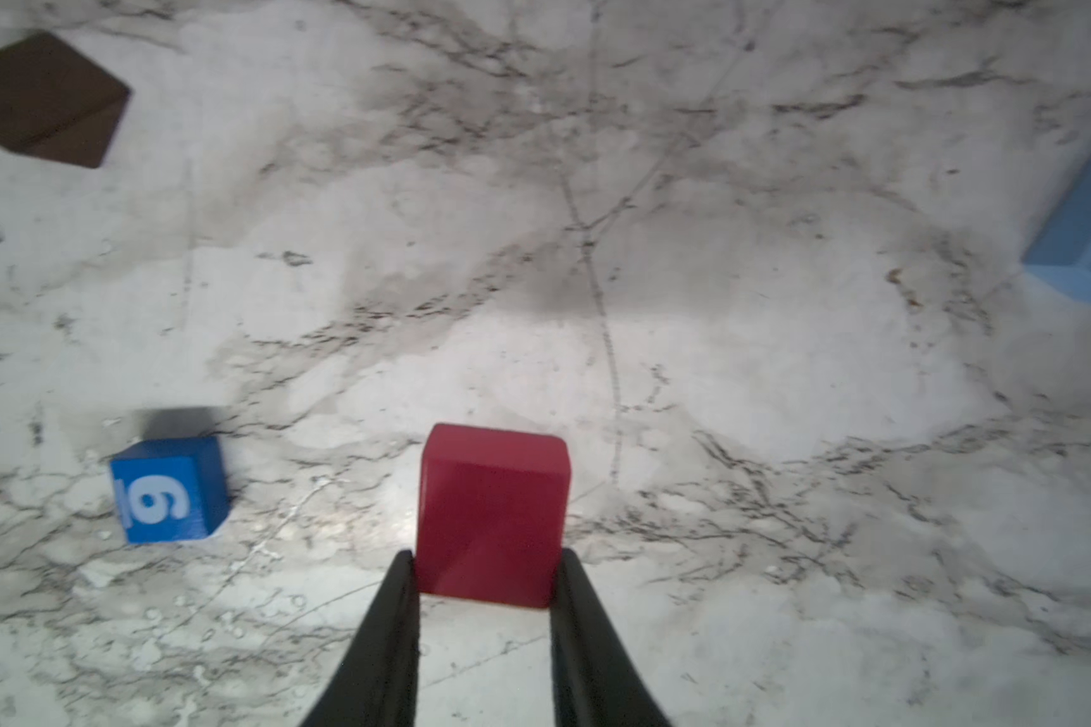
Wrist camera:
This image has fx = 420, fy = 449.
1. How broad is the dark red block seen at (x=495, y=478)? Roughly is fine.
About 1 inch
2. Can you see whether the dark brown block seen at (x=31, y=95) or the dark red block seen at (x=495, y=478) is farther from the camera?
The dark brown block
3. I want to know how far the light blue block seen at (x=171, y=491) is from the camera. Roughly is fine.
About 6 inches
